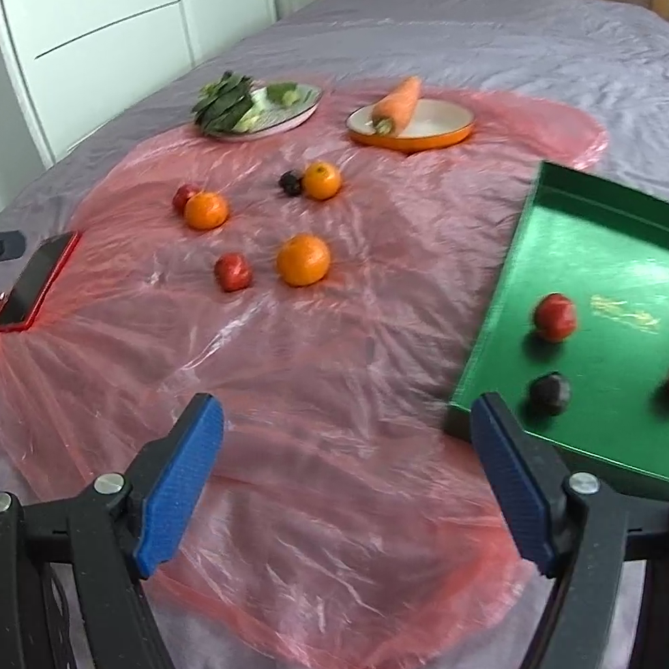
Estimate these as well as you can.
From the camera's view, is it untrue that the small orange at <303, 259> is not to the right of the red fruit at <554, 318>? Answer in JSON.
Answer: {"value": "no"}
A horizontal scan of the image sees the small orange at <303, 259> before the red fruit at <554, 318>. At which edge, left or right, does the scan finish? Answer in JSON.
Answer: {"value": "right"}
